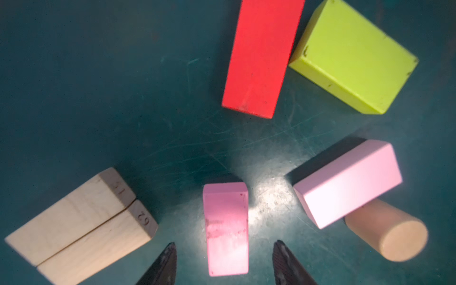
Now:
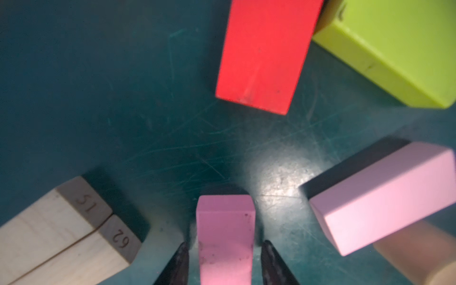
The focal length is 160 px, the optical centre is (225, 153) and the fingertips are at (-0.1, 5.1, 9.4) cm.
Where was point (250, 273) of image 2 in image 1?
[247, 244]
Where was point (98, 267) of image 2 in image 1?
[125, 241]
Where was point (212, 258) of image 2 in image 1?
[216, 232]
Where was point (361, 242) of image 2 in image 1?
[333, 217]
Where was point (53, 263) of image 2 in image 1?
[88, 238]
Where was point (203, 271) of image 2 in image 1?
[209, 244]
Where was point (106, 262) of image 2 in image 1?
[132, 236]
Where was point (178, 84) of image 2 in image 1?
[193, 97]
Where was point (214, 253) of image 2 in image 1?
[218, 228]
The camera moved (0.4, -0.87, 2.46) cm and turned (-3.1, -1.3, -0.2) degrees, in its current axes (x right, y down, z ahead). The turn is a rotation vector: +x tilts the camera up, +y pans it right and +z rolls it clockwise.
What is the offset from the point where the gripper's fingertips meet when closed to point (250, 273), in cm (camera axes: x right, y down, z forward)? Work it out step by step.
Match in image 1: (247, 244)
Lens distortion: small
With the camera's turn undone = (247, 244) rotated by (3.1, 1.3, 0.2) degrees = (250, 233)
Shift in y = 233 - 273 = -40 px
Pixels from centre = 233 - 153 = 80 px
Depth = (focal length · move down - pixels from centre · move ahead) / shift = (160 · (-0.87) - 80 · 2.46) / (-40) = (-139.2 - 196.8) / (-40) = -336 / (-40) = 8.4 cm
Right of the camera ≈ 1.3 cm
Down from the camera ≈ 5.8 cm
From the fingertips = (right, down, depth) - fingertips = (1.3, 5.8, 8.4) - (-0.1, 5.1, 9.4) = (1.4, 0.7, -1.0) cm
Is that point where the fingertips would close? yes
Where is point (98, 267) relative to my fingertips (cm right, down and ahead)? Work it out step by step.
Match in image 1: (125, 241)
Lens distortion: small
With the camera's turn undone = (125, 241) rotated by (3.1, 1.3, 0.2) degrees = (132, 229)
Shift in y = 229 - 267 = -38 px
Pixels from centre = 229 - 153 = 76 px
Depth = (focal length · move down - pixels from centre · move ahead) / shift = (160 · (-0.87) - 76 · 2.46) / (-38) = (-139.2 - 186.96) / (-38) = -326.16 / (-38) = 8.6 cm
Right of the camera ≈ -6.9 cm
Down from the camera ≈ 5.7 cm
From the fingertips = (right, down, depth) - fingertips = (-6.9, 5.7, 8.6) - (-0.1, 5.1, 9.4) = (-6.8, 0.6, -0.8) cm
Is that point where the fingertips would close? no
